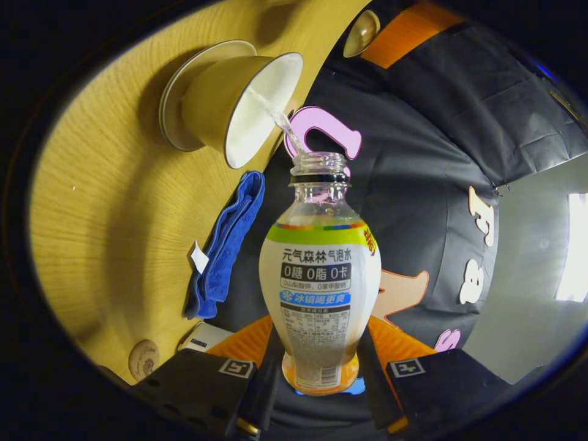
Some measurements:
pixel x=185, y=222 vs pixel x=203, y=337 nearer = pixel x=185, y=222
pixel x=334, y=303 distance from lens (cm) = 7
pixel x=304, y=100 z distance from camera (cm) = 64
